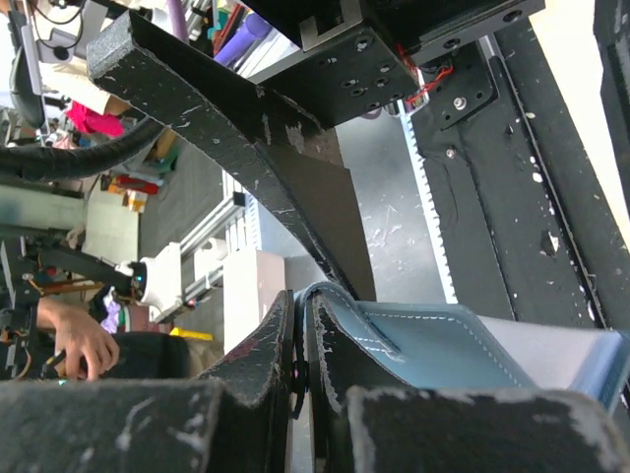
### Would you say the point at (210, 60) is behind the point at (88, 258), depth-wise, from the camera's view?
no

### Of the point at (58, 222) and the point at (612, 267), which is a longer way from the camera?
point at (58, 222)

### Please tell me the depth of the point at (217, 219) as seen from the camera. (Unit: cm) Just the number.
86.6

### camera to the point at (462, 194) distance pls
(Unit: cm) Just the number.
44.5

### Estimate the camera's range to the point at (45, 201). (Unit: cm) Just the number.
482.7

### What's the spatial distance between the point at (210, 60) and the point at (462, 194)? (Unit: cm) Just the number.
37.2

